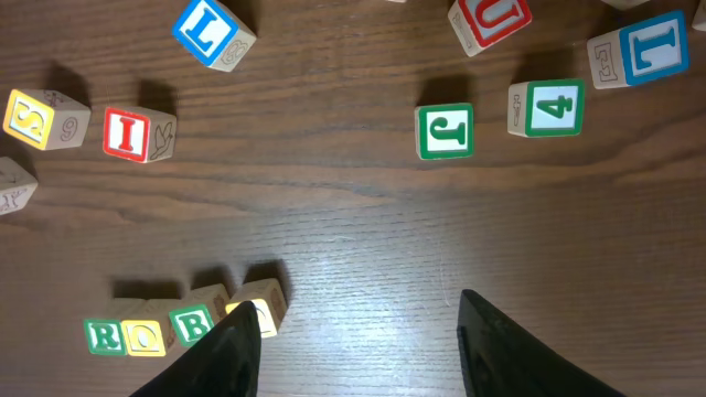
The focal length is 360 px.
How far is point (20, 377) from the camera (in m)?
0.318
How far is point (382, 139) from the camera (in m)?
0.237
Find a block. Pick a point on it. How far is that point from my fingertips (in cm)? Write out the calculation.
Where the fingertips would meet: at (348, 328), depth ~ 9.5 cm
Block: at (47, 119), depth ~ 22.4 cm
Forward = object depth - fingertip depth = 22.4 - 9.5 = 12.9 cm
Right of the fingertips ~ -19.0 cm
Down from the fingertips ~ -8.4 cm
Distance = sqrt(forward**2 + right**2 + down**2) = sqrt(12.9**2 + (-19.0)**2 + (-8.4)**2) = 24.5 cm
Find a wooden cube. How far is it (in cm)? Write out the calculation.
Pixel: (260, 291)
Edges: (241, 288), (282, 318)
Span in pixels = sqrt((282 - 241)**2 + (318 - 288)**2) = 51 px
Physical span ~ 3.7 cm
Depth = focal length * physical span / span in pixels = 360 * 3.7 / 51 = 26.1 cm
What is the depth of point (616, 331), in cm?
25.2
